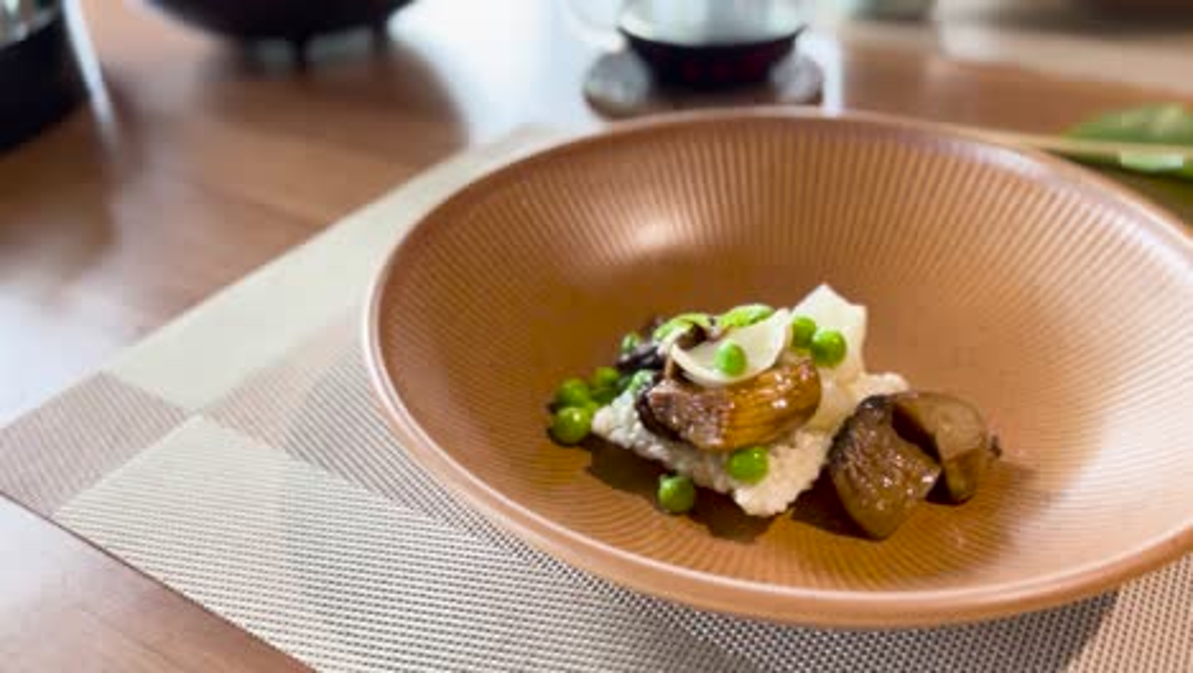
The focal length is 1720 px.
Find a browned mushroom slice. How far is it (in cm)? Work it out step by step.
Position in the image: (735, 406)
Edge pixels: (643, 419), (819, 396)
Apparent size = √((819 − 643)² + (419 − 396)²) = 177 px
True size ≈ 4.3 cm
Depth = focal length × true size / apparent size = 1720 × 4.3 / 177 = 41.8 cm
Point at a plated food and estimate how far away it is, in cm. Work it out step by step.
Position in the image: (776, 414)
Edge pixels: (567, 383), (995, 449)
Apparent size = √((995 − 567)² + (449 − 383)²) = 433 px
True size ≈ 10.6 cm
Depth = focal length × true size / apparent size = 1720 × 10.6 / 433 = 42.1 cm
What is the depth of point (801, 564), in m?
0.402
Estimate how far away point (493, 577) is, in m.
0.418
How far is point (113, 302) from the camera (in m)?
0.535
